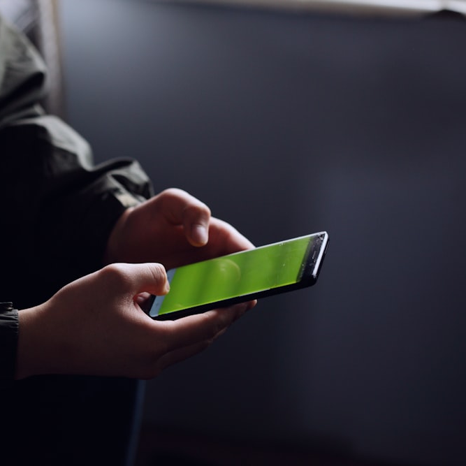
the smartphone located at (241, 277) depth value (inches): 28.4
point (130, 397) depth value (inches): 30.0
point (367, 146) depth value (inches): 41.3
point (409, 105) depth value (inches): 40.2
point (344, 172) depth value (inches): 42.0
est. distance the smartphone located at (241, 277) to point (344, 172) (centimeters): 39.3
